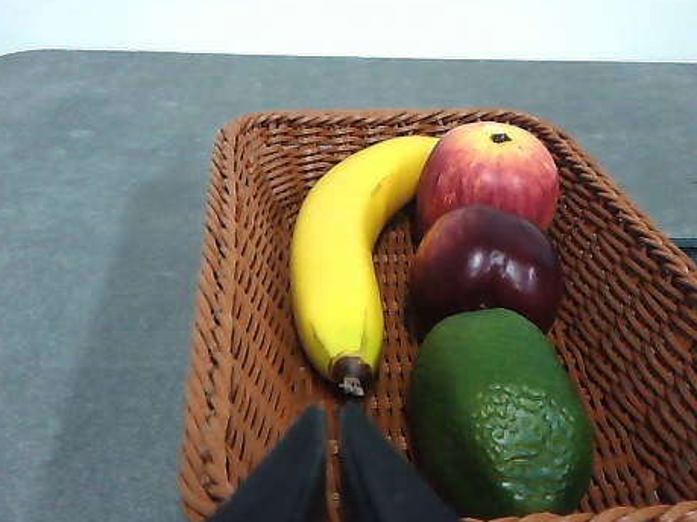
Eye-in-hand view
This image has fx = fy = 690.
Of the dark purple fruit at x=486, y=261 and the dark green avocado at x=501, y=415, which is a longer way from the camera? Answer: The dark purple fruit.
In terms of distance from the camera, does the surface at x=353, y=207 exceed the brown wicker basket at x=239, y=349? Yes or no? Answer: Yes.
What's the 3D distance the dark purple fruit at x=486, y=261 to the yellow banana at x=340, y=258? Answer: Approximately 6.0 centimeters.
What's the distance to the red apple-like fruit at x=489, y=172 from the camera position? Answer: Approximately 32.3 centimeters.
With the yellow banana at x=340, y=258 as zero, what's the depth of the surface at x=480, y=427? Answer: Approximately -8.1 centimeters.
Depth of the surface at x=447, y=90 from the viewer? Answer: Approximately 63.8 centimeters.
